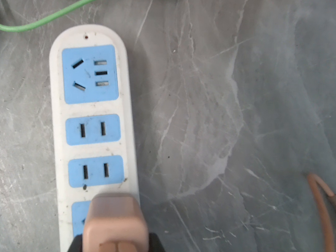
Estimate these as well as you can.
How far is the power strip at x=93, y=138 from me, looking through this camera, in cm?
12.3 cm
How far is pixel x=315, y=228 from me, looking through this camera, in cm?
18.9 cm
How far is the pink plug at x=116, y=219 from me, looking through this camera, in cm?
7.9 cm
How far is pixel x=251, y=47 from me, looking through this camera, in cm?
18.7 cm
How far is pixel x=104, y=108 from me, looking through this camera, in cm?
12.6 cm
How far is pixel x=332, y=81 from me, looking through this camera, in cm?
20.2 cm
